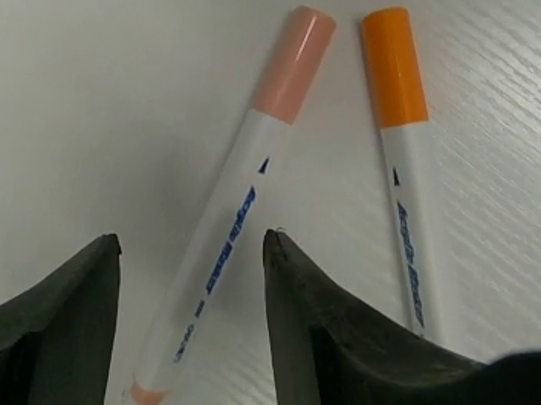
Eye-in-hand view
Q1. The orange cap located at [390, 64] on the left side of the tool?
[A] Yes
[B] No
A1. [B]

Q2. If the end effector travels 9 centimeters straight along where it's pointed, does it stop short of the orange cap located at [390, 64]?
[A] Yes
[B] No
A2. [B]

